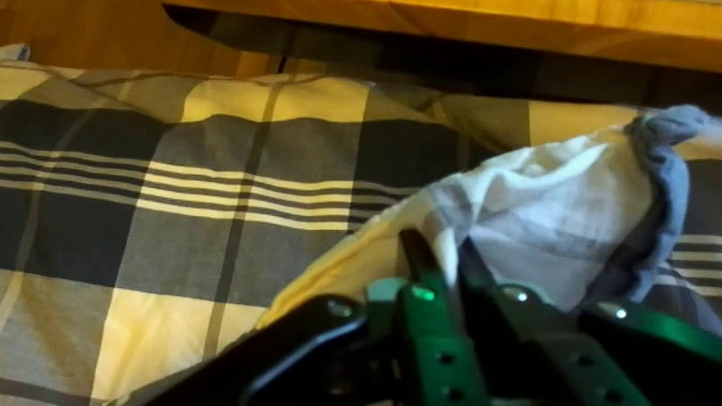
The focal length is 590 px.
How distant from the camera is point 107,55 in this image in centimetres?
131.3

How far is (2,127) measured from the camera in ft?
1.564

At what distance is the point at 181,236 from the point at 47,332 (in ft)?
0.373

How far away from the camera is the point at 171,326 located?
0.393 meters

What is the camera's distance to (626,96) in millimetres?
438

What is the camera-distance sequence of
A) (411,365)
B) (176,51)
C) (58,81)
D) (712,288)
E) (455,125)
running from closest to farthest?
(411,365) → (712,288) → (455,125) → (58,81) → (176,51)

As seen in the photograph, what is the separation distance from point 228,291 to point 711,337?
1.066 ft

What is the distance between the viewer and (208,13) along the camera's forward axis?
17.12 inches

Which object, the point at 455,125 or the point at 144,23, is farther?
the point at 144,23

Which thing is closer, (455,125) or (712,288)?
(712,288)

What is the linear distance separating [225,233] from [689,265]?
1.001ft

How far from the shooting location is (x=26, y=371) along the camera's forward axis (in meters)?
0.389

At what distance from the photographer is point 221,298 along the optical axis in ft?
1.301

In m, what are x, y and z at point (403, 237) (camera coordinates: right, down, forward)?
(0.011, 0.010, 0.164)

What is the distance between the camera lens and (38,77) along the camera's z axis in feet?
1.798

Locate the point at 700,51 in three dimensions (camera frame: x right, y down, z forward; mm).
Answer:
(193, -86, 351)

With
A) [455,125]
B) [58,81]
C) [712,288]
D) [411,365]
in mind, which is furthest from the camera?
[58,81]

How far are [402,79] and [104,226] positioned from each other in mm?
255

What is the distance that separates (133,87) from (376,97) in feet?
0.772

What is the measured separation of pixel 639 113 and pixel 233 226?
11.86 inches

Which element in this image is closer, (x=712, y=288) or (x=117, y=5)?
(x=712, y=288)

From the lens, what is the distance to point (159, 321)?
15.54 inches

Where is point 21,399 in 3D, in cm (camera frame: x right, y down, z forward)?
(-22.9, 13.3, 38.2)
